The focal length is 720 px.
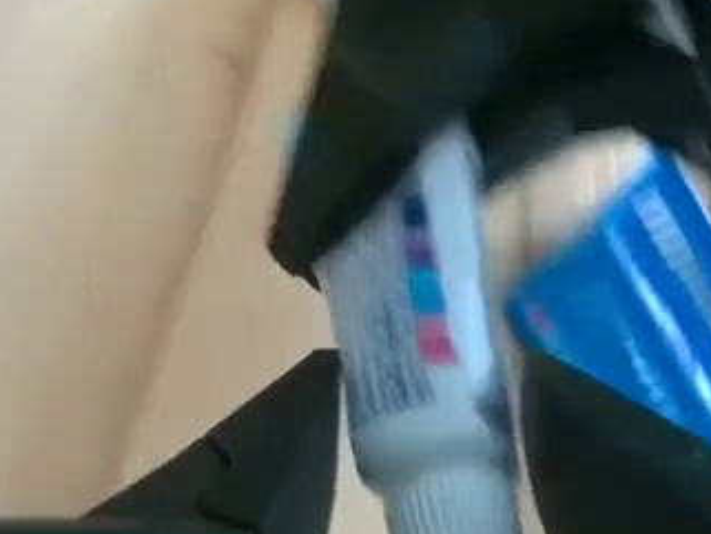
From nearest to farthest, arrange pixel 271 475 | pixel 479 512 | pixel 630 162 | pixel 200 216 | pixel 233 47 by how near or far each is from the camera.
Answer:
pixel 271 475 < pixel 479 512 < pixel 200 216 < pixel 233 47 < pixel 630 162

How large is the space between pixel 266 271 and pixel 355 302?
98 mm

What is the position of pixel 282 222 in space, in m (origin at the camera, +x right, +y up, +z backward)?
(-0.013, 0.008, -0.125)

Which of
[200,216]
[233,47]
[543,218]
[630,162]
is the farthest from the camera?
[630,162]

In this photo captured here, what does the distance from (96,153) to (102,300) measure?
0.039 m

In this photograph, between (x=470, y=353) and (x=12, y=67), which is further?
(x=12, y=67)

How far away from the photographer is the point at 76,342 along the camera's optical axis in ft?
0.532

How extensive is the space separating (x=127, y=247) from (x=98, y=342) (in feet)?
0.087

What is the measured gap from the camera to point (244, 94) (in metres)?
0.228

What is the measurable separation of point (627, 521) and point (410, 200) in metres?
0.059

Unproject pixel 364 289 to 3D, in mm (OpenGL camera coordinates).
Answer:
(1, -3, -112)

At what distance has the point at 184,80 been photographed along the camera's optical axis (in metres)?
0.212

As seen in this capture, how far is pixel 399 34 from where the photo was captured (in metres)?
0.111

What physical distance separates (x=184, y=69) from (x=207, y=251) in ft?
0.192

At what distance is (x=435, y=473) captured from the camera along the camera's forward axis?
0.326ft

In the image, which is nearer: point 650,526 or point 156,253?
point 650,526

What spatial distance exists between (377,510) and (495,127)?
0.400 feet

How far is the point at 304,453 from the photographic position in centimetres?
7.5

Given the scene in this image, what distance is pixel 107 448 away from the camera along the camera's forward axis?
0.520ft

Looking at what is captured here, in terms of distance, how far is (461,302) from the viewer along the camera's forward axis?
10.6 centimetres

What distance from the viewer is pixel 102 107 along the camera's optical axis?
7.47 inches

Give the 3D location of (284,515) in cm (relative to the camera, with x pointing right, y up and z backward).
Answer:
(-0.6, -2.3, -6.7)

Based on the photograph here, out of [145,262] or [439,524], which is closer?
[439,524]
